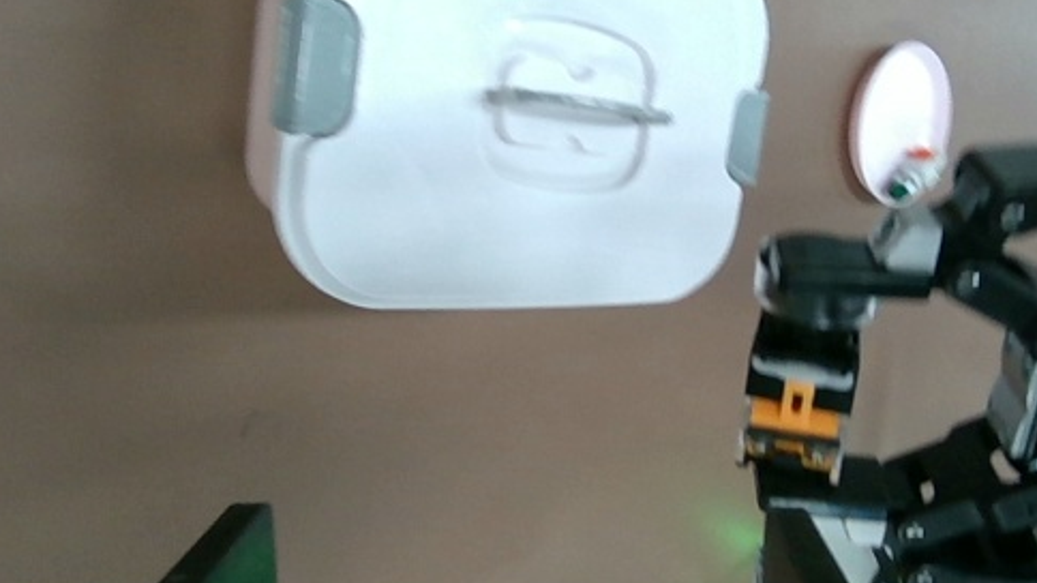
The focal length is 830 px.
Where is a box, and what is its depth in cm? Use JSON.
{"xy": [521, 78], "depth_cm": 45.8}
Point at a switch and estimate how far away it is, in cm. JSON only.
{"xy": [800, 406], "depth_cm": 22.3}
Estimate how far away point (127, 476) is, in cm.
51.9
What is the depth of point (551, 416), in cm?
72.6
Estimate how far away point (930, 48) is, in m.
0.974
